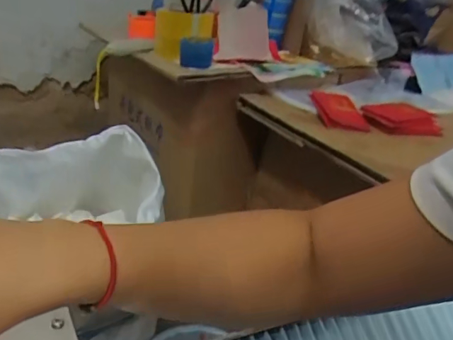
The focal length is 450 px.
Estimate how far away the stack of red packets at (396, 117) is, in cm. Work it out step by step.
Opposite edges: (364, 117), (436, 119)
Actual size ≈ 12.8 cm
Size in the image = √((436 - 364)² + (119 - 117)²) = 72 px
Distance from the camera = focal length · actual size / size in the image = 450 · 12.8 / 72 = 80.0 cm
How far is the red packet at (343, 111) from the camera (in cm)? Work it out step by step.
Opposite edges: (310, 92), (369, 130)
Actual size ≈ 12.5 cm
Size in the image = √((369 - 310)² + (130 - 92)²) = 70 px
Distance from the camera = focal length · actual size / size in the image = 450 · 12.5 / 70 = 80.4 cm
